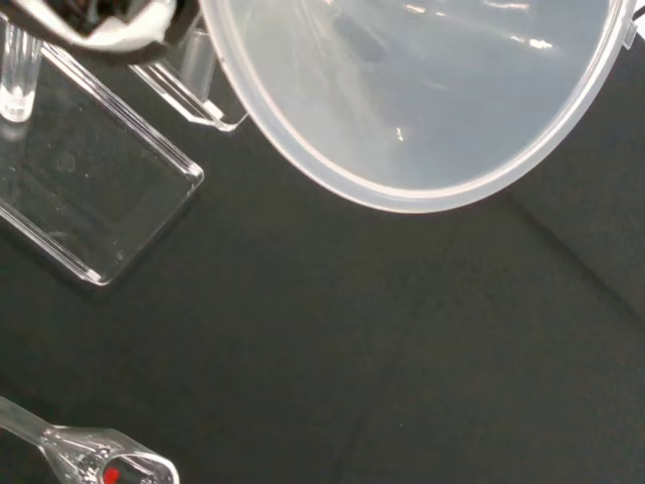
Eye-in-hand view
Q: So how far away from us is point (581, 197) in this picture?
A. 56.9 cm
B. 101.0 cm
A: A
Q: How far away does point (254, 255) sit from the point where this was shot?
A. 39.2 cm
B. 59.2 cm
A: A
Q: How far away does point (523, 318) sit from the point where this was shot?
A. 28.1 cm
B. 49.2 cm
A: B
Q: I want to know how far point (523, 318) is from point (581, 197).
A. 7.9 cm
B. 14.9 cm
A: B
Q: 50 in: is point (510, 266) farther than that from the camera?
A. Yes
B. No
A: B
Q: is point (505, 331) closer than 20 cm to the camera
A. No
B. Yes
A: A
